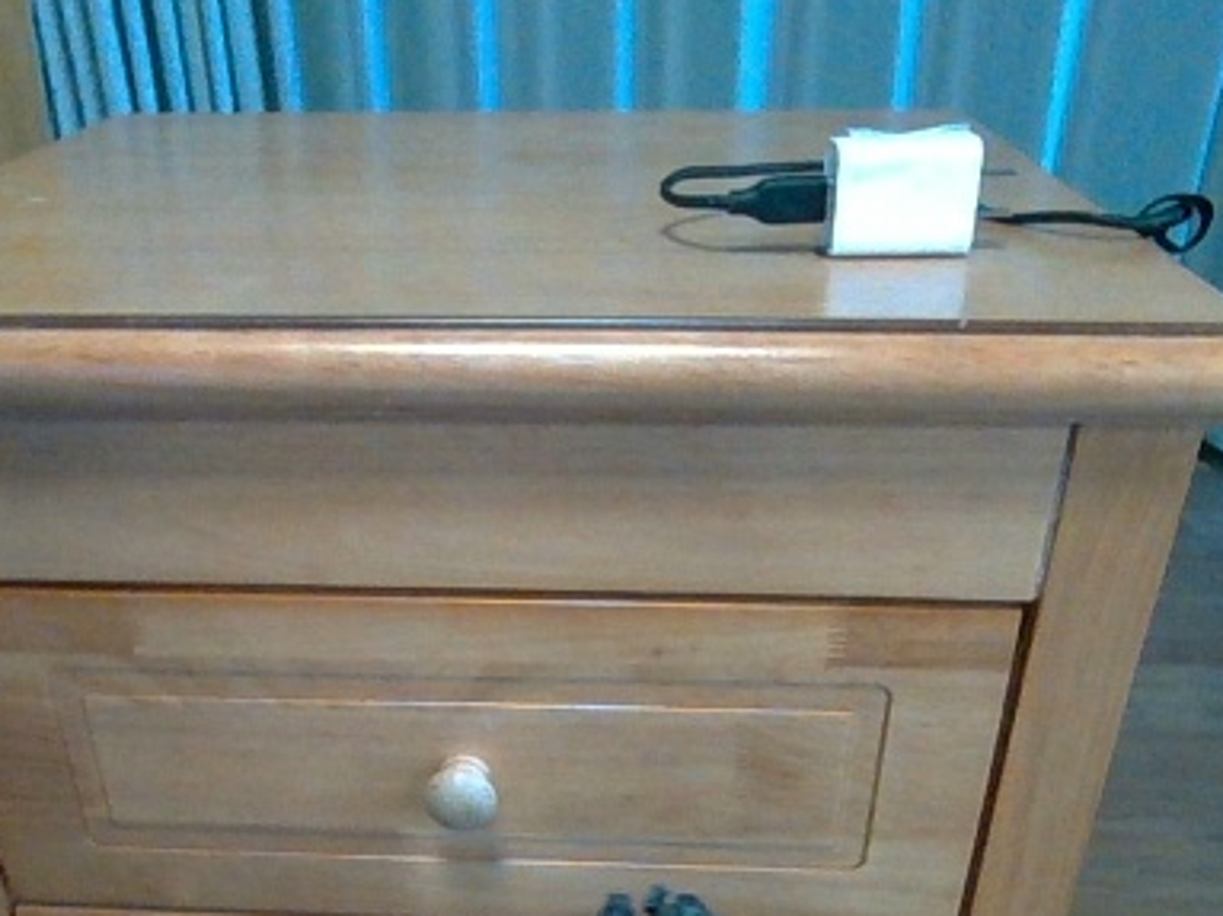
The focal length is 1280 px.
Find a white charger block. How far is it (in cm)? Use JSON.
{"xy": [905, 186], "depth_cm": 41.2}
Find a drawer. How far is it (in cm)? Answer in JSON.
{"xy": [180, 751], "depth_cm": 45.7}
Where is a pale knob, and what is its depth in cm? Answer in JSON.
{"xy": [458, 793], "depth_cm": 43.8}
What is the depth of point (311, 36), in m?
1.419
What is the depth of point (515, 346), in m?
0.362
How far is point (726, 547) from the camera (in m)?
0.397
